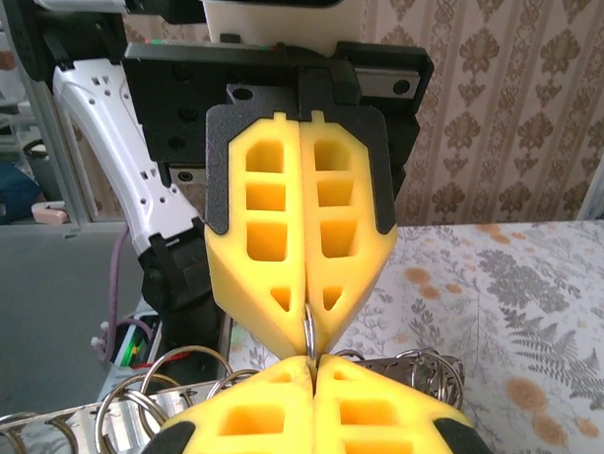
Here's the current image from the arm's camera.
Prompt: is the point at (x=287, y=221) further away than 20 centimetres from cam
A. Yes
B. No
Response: B

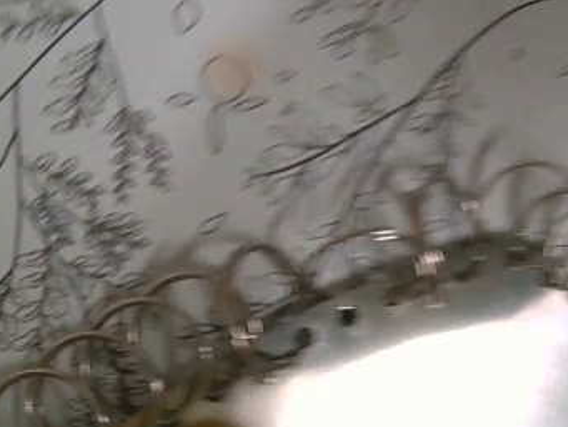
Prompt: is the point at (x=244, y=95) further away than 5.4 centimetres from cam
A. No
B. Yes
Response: B

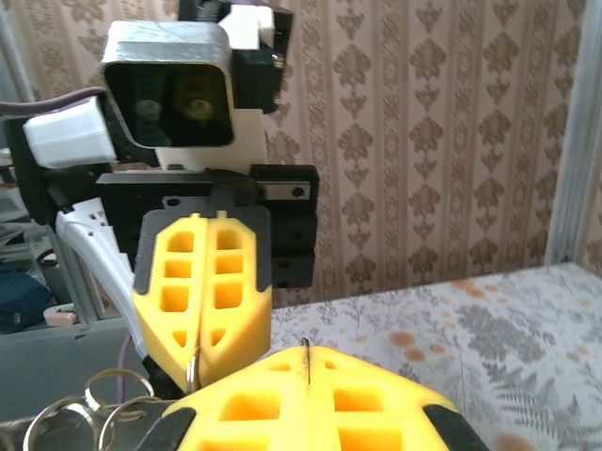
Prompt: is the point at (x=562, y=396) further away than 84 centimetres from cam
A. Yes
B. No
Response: B

